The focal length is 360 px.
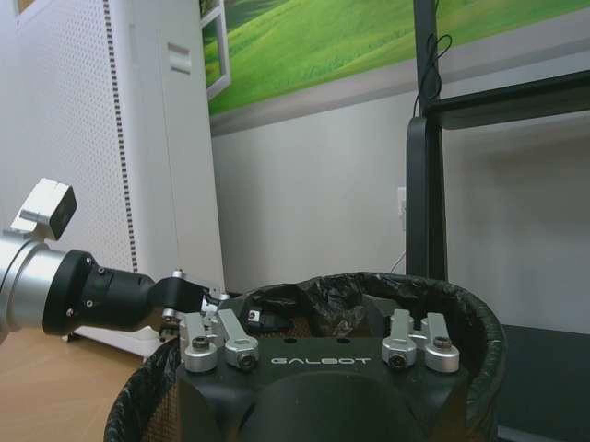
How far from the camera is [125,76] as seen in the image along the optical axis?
34.26 inches

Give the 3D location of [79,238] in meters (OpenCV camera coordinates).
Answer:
(-0.615, 0.044, 1.046)

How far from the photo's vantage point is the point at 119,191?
0.90 m

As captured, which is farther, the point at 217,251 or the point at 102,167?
the point at 217,251

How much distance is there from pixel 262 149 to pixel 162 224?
0.50 meters

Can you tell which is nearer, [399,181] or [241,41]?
[399,181]

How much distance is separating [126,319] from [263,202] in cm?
105.2

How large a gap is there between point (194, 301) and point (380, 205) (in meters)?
0.85

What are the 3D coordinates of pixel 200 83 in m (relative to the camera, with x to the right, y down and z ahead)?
(-0.266, -0.416, 1.063)

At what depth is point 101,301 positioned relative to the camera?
275mm

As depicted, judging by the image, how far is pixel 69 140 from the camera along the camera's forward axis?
1.01m

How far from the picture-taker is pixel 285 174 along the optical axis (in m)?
1.25

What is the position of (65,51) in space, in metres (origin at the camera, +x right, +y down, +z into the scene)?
(-0.612, -0.472, 0.974)

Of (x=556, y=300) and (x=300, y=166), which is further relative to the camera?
(x=300, y=166)

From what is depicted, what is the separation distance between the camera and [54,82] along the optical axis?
1.03 meters

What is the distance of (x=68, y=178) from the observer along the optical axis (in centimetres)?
104.1

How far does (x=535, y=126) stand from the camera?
82.0 centimetres

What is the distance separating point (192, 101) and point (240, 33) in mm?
435

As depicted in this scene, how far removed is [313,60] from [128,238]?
2.519 ft

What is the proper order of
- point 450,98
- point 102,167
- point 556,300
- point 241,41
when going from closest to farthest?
1. point 450,98
2. point 556,300
3. point 102,167
4. point 241,41

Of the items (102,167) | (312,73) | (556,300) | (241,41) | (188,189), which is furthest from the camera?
(241,41)

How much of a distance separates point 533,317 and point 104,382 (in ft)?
3.55

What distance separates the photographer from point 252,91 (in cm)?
128.9
